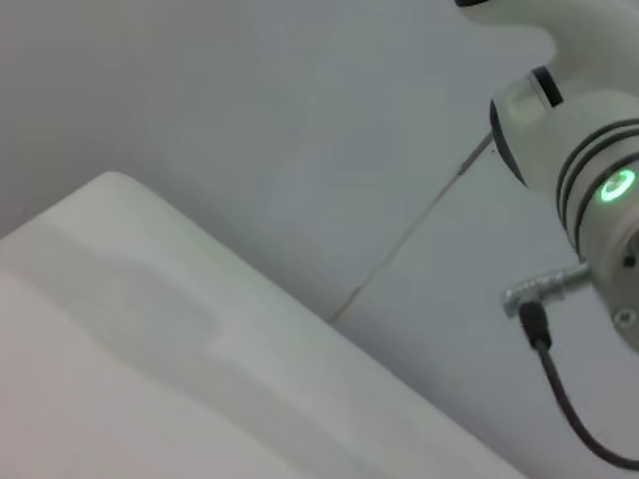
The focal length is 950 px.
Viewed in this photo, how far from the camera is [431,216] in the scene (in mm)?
777

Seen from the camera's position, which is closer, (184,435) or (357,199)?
(184,435)

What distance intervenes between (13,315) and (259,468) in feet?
0.503

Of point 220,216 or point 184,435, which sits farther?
point 220,216

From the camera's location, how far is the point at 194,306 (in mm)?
654

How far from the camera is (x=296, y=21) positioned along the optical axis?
0.734m

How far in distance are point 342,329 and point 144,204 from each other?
0.648ft

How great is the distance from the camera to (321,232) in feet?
2.596

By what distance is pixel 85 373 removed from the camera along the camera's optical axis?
19.62 inches

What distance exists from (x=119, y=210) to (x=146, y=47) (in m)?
0.135

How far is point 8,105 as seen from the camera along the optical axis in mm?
773

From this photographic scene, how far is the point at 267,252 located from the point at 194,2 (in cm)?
21.0

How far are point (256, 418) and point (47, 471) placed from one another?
0.167m

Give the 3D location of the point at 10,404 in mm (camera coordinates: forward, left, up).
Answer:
(442, 136, -73)

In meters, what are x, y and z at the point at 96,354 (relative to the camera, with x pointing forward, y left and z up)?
(0.518, 0.117, -0.060)

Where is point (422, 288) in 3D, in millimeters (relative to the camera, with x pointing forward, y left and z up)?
(801, -87, -42)

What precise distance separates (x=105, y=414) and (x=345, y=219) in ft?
1.128

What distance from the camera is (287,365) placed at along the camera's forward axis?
0.676m

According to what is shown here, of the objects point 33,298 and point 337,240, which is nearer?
point 33,298

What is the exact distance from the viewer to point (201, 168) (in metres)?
0.780

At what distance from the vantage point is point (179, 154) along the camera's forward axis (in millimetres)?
777
